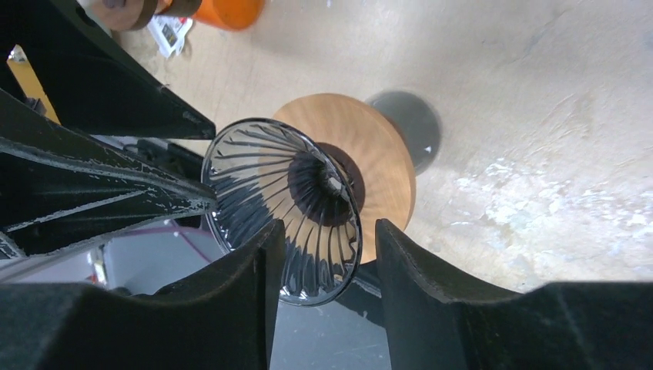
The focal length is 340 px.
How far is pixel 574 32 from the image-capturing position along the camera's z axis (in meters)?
0.24

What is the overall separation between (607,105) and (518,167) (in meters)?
0.08

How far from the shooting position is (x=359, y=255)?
0.17 meters

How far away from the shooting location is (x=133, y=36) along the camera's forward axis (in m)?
0.49

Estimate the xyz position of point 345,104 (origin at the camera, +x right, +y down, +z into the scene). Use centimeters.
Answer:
(0.8, -5.1, 20.1)

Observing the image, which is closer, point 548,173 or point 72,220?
point 72,220

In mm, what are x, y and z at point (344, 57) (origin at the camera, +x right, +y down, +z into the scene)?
(12, -135, 340)

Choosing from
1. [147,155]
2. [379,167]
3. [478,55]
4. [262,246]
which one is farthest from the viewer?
[147,155]

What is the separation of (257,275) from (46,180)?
0.317 feet

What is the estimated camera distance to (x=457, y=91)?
0.976 ft

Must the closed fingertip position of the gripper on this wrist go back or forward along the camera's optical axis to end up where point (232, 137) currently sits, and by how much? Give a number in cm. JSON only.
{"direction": "forward", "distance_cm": 3.2}

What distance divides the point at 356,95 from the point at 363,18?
2.81 inches

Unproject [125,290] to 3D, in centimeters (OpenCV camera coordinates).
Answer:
(-49.8, 24.0, 79.7)

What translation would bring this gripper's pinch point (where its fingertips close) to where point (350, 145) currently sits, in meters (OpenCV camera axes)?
(0.013, -0.043, 0.057)

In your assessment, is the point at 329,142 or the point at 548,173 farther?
the point at 548,173

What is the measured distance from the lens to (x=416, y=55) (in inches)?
11.97

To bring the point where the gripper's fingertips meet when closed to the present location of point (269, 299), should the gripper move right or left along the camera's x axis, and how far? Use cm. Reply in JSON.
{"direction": "left", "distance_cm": 1.9}

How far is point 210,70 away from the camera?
0.44 metres

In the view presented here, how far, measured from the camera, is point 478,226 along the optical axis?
328 mm

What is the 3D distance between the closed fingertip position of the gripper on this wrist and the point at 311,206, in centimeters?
9.4

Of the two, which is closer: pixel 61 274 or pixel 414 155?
pixel 414 155

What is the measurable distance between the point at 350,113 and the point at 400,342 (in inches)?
5.44

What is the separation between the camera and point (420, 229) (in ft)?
1.19

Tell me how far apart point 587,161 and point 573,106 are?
4.6 centimetres

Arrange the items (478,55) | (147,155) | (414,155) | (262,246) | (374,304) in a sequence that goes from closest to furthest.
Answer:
(262,246)
(478,55)
(414,155)
(374,304)
(147,155)

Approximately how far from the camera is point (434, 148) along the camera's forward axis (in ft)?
1.06

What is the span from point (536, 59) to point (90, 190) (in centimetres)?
30.6
